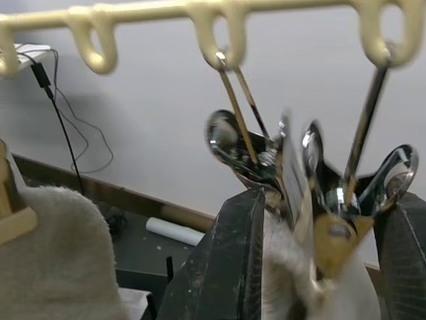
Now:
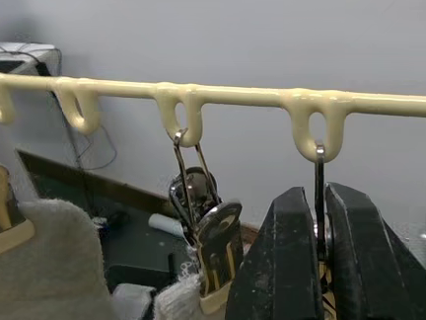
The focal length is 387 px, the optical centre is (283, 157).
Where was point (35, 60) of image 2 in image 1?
[30, 61]
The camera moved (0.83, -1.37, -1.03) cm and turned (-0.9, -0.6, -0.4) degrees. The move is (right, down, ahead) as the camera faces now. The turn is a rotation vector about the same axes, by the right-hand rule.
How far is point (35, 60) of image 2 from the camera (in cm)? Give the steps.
Match in image 1: (30, 61)
Lens distortion: too large to triangulate
Estimated depth: about 92.5 cm
